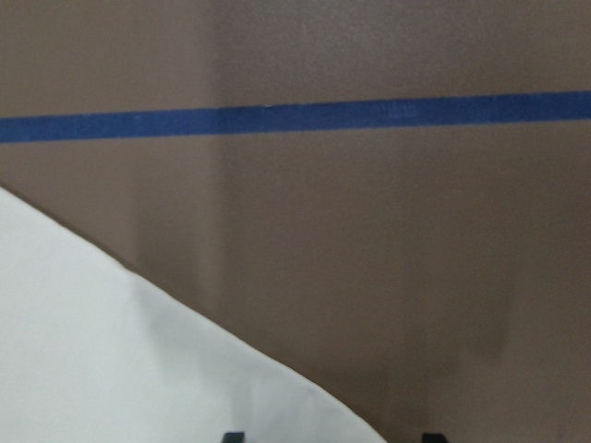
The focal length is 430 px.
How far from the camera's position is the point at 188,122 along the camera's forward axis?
0.17 m

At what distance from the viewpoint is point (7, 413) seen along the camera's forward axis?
0.18 metres

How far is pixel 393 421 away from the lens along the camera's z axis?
6.59 inches

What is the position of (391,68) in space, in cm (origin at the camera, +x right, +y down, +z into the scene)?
(3.5, -5.6, 15.7)

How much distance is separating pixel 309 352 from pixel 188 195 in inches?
3.07

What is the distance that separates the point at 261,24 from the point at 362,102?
48mm

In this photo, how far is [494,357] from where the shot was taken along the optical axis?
0.16m

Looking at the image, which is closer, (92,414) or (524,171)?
(524,171)

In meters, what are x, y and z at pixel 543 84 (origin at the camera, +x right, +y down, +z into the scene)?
(0.089, -0.049, 0.153)

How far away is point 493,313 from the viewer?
161mm

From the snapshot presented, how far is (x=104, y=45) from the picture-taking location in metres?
0.17

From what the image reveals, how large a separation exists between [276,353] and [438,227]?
8.0 cm

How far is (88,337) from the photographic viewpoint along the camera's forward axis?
174 millimetres

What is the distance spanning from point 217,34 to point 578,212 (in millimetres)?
149

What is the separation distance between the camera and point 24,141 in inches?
6.77

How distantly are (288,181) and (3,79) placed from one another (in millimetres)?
122

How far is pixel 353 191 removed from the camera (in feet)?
0.53

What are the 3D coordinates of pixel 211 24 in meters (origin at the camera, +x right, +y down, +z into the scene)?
(-0.032, -0.074, 0.162)

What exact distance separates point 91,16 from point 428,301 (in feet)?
0.56
